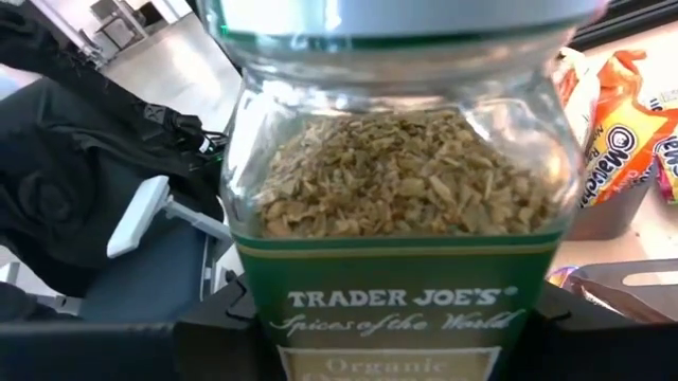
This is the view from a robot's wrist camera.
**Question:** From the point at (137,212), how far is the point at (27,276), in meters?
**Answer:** 0.558 meters

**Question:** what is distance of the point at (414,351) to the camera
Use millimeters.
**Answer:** 65 millimeters

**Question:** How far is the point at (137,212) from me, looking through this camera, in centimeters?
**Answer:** 89.8 centimeters

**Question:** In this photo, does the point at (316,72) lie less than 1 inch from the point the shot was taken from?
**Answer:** nope

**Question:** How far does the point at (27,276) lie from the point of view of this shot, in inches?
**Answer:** 43.1 inches

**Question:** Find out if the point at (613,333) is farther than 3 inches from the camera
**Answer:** nope

